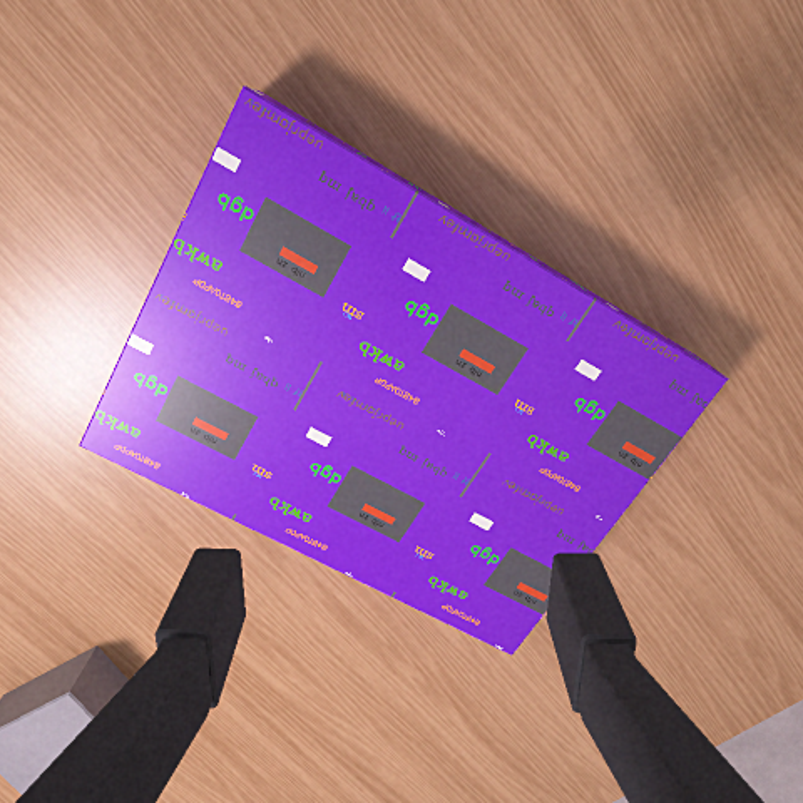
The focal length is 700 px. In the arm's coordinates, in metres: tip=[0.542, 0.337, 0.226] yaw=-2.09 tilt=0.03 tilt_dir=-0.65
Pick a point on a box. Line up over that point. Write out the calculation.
Box: pixel (388, 382)
Where the gripper would land: (397, 370)
Error right in the picture ~ -0.004 m
Error up in the picture ~ -0.005 m
Picture right, in the arm's axes = (cos(yaw), sin(yaw)) = (cos(-2.09), sin(-2.09)) = (-0.496, -0.868)
Picture up, in the arm's axes = (-sin(yaw), cos(yaw)) = (0.868, -0.496)
Move = error right * picture right + error up * picture up = -0.004 * (-0.496, -0.868) + (-0.005) * (0.868, -0.496) = (-0.002, 0.006) m
Target = tip + move = (0.542, 0.337) + (-0.002, 0.006) = (0.540, 0.343) m
Length of the move = sqrt((-0.002)**2 + 0.006**2) = 0.006 m
Lined up before the move (within 0.02 m)? 0.006 < 0.02, so yes
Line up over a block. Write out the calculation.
Block: pixel (46, 716)
Where the gripper would land: (397, 370)
Error right in the picture ~ -0.165 m
Error up in the picture ~ -0.174 m
Picture right, in the arm's axes = (cos(yaw), sin(yaw)) = (cos(-2.09), sin(-2.09)) = (-0.496, -0.868)
Picture up, in the arm's axes = (-sin(yaw), cos(yaw)) = (0.868, -0.496)
Move = error right * picture right + error up * picture up = -0.165 * (-0.496, -0.868) + (-0.174) * (0.868, -0.496) = (-0.069, 0.230) m
Target = tip + move = (0.542, 0.337) + (-0.069, 0.230) = (0.473, 0.567) m
Length of the move = sqrt((-0.069)**2 + 0.230**2) = 0.240 m
Lined up before the move (within 0.02 m)? 0.240 >= 0.02, so no
